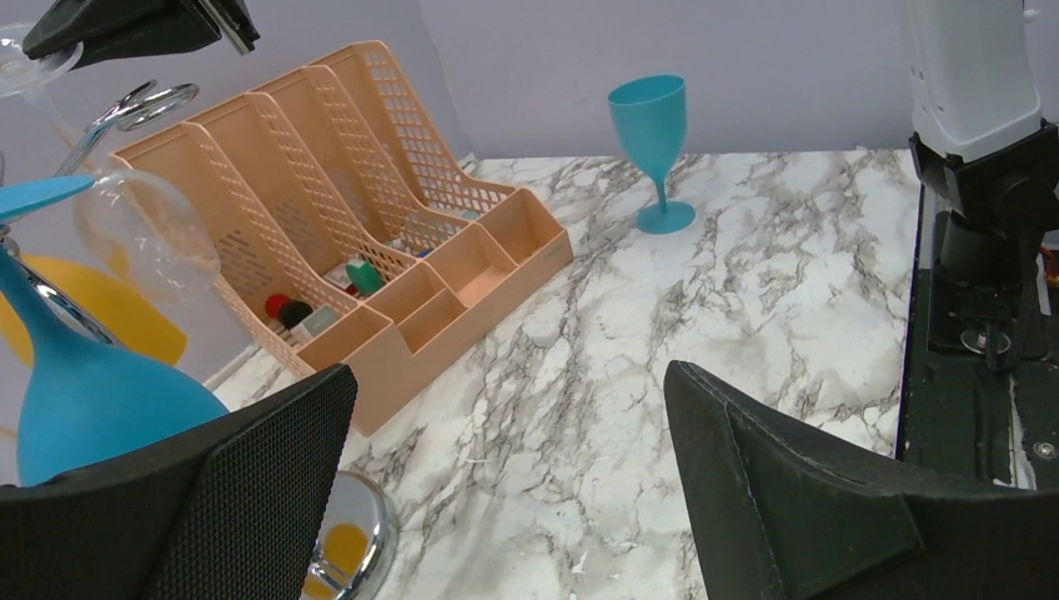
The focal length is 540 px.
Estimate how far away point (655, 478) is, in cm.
41.3
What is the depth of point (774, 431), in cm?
9.2
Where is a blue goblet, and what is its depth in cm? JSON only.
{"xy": [648, 100], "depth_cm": 56.1}
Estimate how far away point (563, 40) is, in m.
0.840
